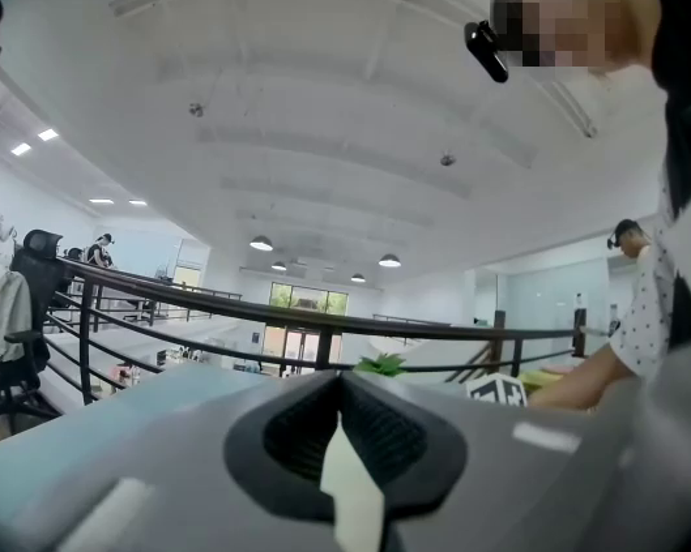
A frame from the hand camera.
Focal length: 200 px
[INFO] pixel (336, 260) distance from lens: 7.02 meters
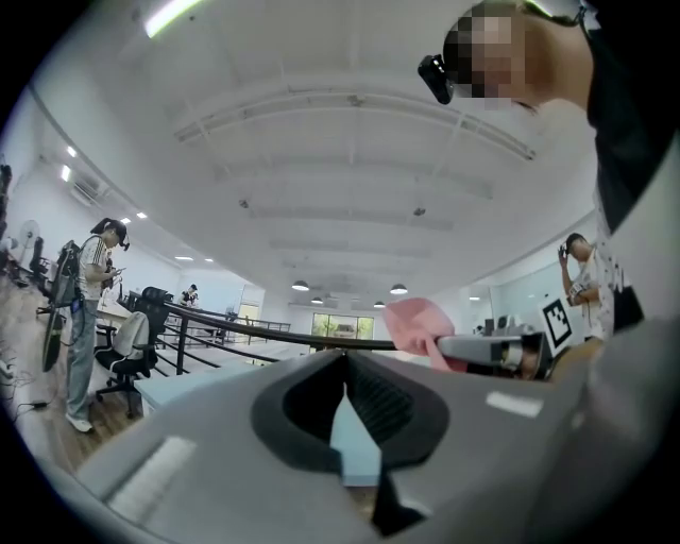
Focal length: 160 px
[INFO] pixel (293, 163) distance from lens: 2.55 meters
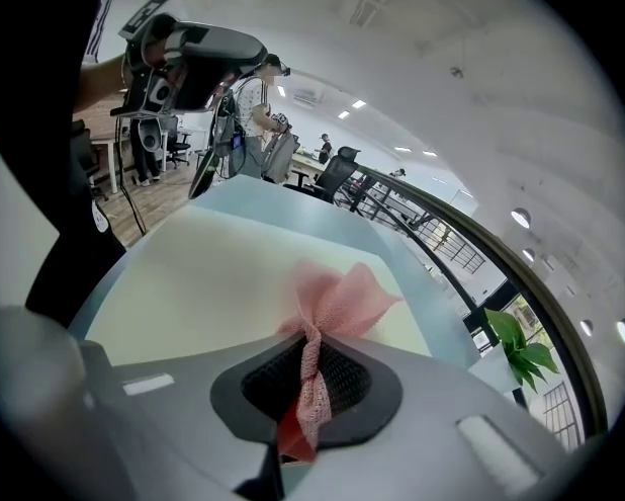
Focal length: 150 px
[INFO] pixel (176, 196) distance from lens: 1.51 meters
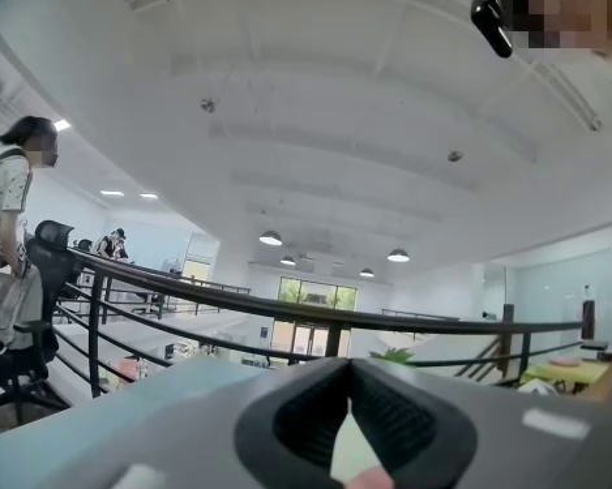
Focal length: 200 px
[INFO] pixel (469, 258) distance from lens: 3.40 meters
